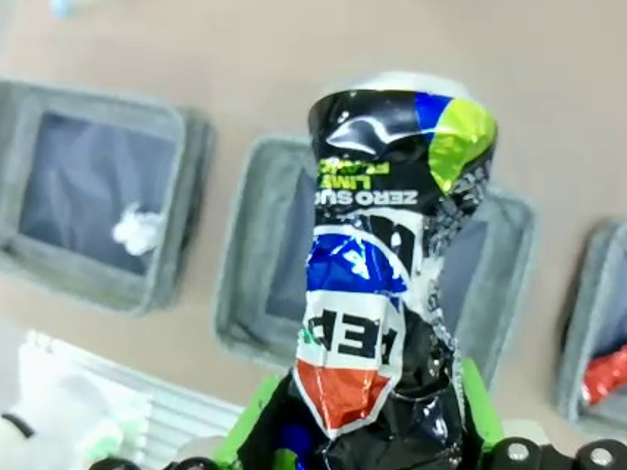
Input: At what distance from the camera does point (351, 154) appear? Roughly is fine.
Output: roughly 12 cm
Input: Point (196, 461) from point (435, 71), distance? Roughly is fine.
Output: roughly 52 cm
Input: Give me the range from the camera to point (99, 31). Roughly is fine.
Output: roughly 61 cm
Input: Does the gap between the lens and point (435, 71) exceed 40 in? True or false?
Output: false
